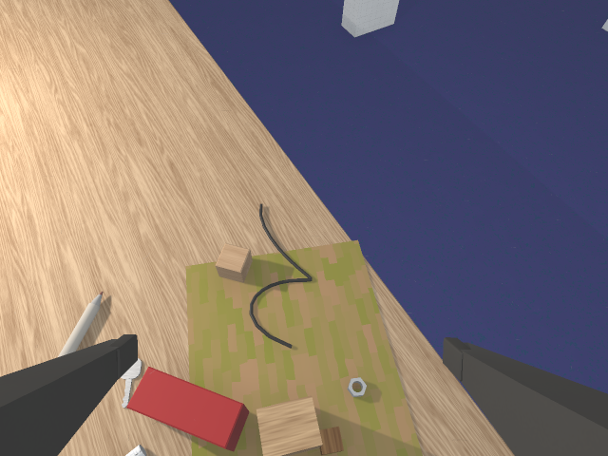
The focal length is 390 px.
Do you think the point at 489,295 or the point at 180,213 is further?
the point at 489,295

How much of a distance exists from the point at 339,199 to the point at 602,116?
1508mm

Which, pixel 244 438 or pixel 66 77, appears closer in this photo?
pixel 244 438

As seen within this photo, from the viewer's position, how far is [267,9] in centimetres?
248.3

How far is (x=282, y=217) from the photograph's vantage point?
1.956 ft

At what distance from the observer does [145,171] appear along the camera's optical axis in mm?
636

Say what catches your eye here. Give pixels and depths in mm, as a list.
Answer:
- nut (362, 387): 460 mm
- key (128, 380): 464 mm
- cube (234, 262): 510 mm
- block (190, 408): 389 mm
- marker (82, 326): 486 mm

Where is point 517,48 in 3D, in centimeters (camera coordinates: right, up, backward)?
(127.2, 106.8, -232.7)

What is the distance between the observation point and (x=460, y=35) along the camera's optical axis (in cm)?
238.4

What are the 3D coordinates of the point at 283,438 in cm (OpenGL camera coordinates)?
(-2.0, -20.3, -37.6)

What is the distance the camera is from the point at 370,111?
200.5 centimetres

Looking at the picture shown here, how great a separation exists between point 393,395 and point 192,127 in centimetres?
53.5

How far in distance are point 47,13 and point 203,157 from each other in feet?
1.883

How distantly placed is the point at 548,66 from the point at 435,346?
1854 mm

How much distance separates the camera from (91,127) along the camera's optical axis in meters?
0.685

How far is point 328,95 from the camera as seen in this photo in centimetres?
206.2

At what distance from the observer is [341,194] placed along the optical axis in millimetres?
1720

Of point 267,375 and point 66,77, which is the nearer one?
point 267,375
